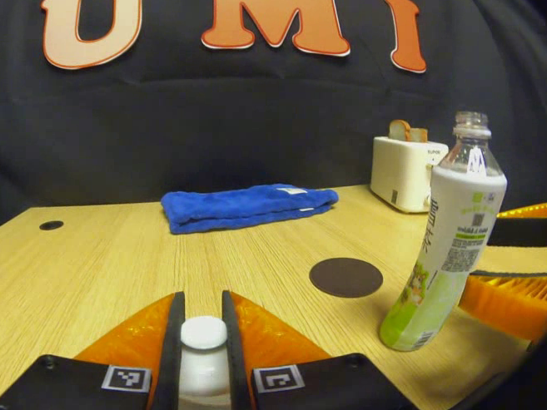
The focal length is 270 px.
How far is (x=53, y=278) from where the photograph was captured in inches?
10.63

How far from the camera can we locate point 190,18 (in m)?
0.461

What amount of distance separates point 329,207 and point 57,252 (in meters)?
0.562

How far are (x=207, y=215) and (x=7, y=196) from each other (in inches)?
24.25

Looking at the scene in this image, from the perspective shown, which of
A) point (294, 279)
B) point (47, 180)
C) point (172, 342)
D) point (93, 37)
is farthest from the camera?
point (47, 180)

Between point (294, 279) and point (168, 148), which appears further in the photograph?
point (168, 148)

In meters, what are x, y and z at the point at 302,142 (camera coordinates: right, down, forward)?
(0.080, -0.177, 0.665)

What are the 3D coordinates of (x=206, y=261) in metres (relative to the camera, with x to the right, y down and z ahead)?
(-0.098, 0.099, 0.387)

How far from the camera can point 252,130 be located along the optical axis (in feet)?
2.024

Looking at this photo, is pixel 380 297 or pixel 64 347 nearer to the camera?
pixel 64 347

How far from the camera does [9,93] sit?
0.367 m

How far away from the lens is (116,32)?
424mm

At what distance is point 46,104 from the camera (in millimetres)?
430

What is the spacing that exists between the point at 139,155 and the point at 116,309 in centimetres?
44.8

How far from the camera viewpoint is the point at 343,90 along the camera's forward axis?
630 mm

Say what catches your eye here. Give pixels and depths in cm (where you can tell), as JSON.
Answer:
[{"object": "folded blue towel", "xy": [249, 205], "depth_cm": 53.8}, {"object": "dark round coaster", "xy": [345, 277], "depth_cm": 34.9}, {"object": "white teacup lid", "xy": [203, 378], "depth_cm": 8.4}, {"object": "wooden table", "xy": [66, 279], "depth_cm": 27.9}, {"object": "bottle", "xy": [449, 237]}]

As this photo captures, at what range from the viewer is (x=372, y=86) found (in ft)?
2.121

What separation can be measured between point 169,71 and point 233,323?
1.987ft
